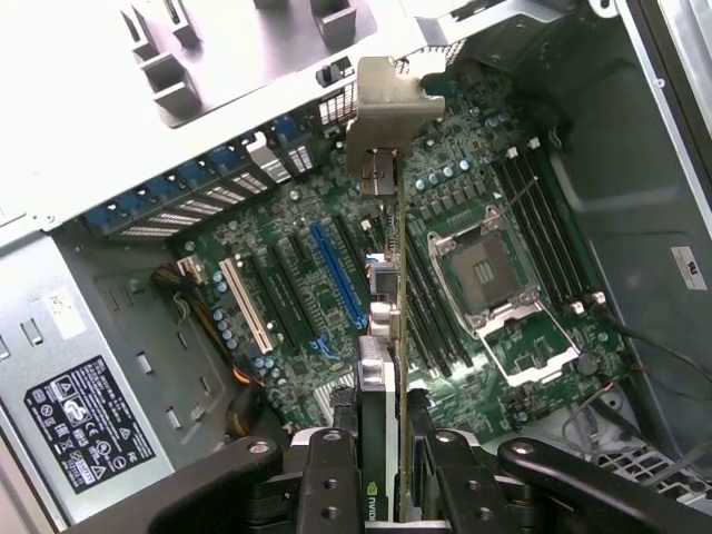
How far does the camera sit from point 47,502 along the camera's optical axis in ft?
0.79

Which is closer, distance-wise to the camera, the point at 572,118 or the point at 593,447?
the point at 572,118

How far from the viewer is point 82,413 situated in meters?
0.24

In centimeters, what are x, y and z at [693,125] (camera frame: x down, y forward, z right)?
(-7.9, 23.1, 18.1)

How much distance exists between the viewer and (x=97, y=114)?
386 mm

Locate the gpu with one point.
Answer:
(388,290)

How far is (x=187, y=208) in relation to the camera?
30.4 centimetres

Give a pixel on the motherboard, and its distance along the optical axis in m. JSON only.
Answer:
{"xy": [290, 228], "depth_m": 0.378}

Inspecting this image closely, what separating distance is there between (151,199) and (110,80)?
197 mm

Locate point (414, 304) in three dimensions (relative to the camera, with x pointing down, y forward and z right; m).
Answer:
(0.028, 0.382, 0.052)

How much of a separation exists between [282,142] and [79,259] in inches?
5.32

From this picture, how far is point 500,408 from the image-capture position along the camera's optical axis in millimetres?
392

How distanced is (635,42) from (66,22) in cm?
44.3

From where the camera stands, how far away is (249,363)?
38.0 cm

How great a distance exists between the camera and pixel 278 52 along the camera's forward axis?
1.263 ft

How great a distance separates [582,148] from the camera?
1.091ft

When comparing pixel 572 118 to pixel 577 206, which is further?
pixel 577 206

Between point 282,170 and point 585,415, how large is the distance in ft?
1.16

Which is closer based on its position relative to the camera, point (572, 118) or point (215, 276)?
point (572, 118)
